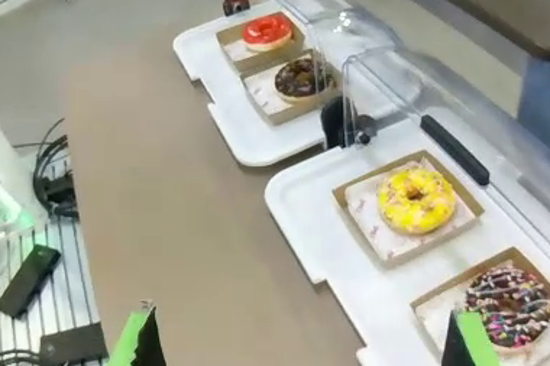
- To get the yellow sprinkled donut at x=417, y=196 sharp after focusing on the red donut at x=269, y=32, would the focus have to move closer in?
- yes
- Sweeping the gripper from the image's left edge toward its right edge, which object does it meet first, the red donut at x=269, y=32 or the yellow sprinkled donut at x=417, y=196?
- the red donut
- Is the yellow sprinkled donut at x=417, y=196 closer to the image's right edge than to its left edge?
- yes
